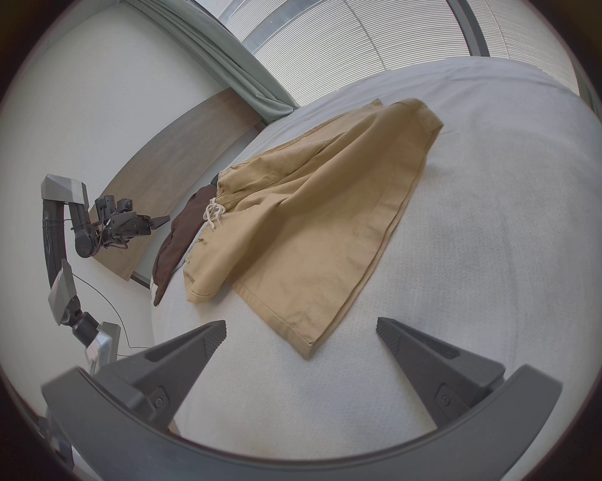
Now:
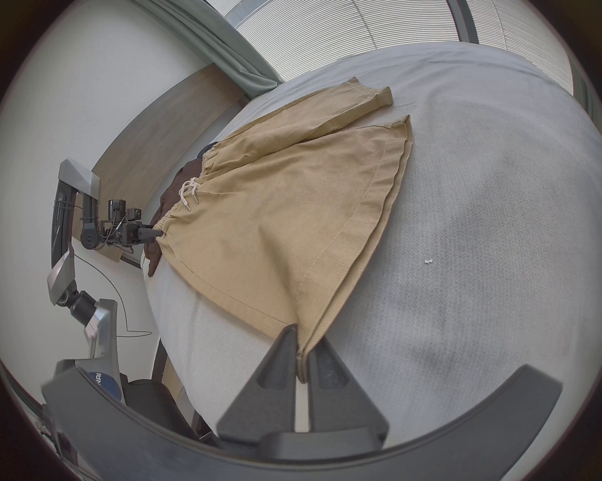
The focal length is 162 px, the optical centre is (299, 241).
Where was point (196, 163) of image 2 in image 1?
[208, 190]
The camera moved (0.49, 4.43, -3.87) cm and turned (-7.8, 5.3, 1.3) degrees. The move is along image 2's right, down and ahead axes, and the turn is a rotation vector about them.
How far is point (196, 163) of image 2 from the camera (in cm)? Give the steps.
In image 1: (208, 190)
Lens distortion: too large to triangulate
Estimated depth ≈ 48.7 cm
